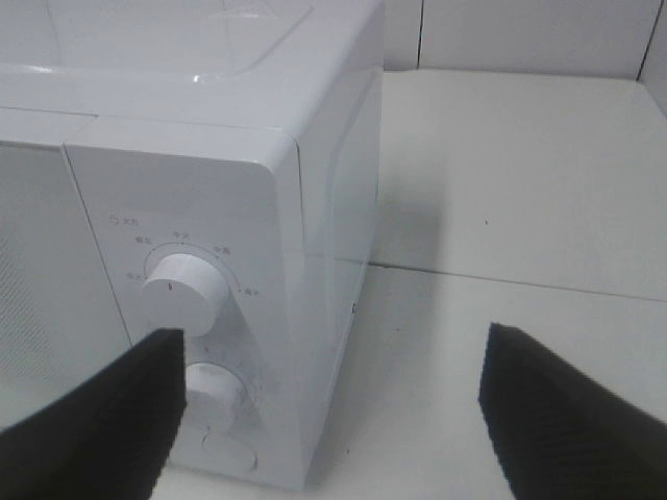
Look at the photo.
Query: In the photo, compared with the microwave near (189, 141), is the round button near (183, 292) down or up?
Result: Down.
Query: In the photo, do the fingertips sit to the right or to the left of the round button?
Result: Right.
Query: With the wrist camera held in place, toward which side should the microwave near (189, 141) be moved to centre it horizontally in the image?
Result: Right.
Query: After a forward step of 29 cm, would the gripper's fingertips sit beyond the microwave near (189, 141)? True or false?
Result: True.
